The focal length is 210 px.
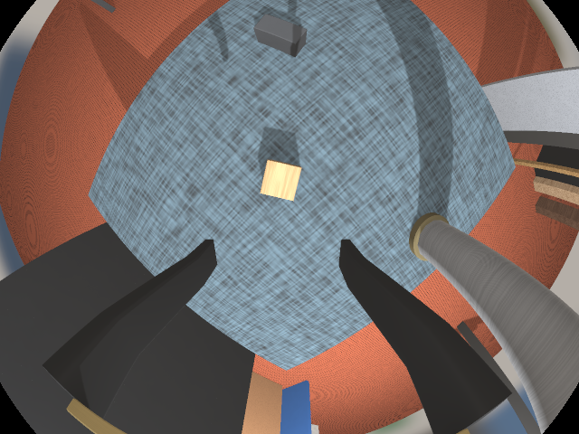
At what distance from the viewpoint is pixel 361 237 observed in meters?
0.333

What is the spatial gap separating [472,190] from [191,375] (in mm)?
788

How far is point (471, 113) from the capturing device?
10.19 inches

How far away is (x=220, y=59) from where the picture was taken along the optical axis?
253 mm

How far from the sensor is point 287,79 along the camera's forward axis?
0.869 ft

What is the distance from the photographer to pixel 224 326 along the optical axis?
0.398 m

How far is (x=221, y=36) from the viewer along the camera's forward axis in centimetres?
24.0

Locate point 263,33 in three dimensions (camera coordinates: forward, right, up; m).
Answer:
(0.212, -0.037, 0.260)

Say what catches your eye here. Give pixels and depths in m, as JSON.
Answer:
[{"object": "block", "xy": [280, 34], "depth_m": 0.205}, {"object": "cube", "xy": [280, 179], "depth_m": 0.264}]

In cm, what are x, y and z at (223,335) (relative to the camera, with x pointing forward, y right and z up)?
(58.5, -22.0, -39.4)

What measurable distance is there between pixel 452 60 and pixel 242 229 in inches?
20.60

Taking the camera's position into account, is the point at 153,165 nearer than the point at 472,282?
No

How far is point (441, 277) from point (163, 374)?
1.643 meters

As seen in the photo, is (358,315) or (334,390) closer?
(358,315)

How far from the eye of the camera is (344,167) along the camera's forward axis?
0.989 feet

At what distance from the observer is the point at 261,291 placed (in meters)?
0.366

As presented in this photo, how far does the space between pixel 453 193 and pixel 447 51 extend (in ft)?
0.955
